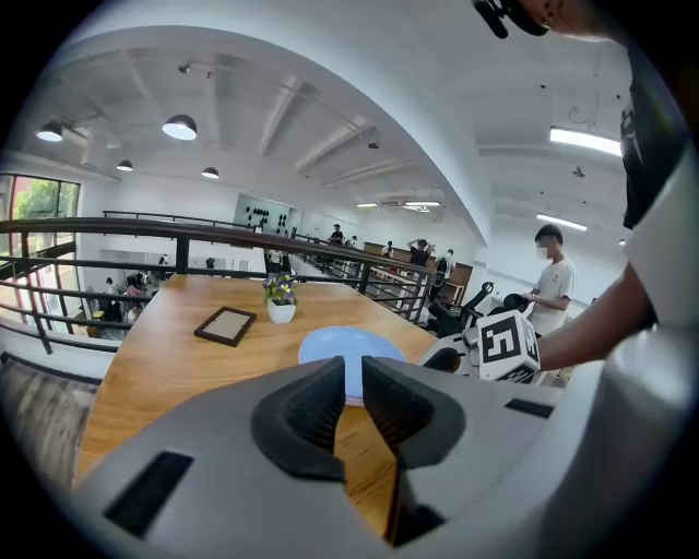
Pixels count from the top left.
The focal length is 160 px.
Estimate depth: the spot at pixel <203, 258>. Roughly is fine. 4.0 meters
Estimate depth: the spot at pixel <324, 211>. Roughly is fine. 5.9 meters
Estimate depth: the spot at pixel <368, 198>. Roughly is fine. 5.9 meters
Estimate depth: the spot at pixel <482, 175>. Roughly is fine. 2.6 meters
Estimate depth: the spot at pixel <271, 283>. Roughly is fine. 0.4 meters
Estimate depth: the spot at pixel <233, 202>. Roughly is fine. 4.6 meters
how far the spot at pixel <324, 211> from the spot at pixel <233, 202>
Roughly is fine. 3.3 meters
How far is the spot at pixel <314, 385> to the spot at pixel <482, 175>? Roughly is fine. 4.4 meters
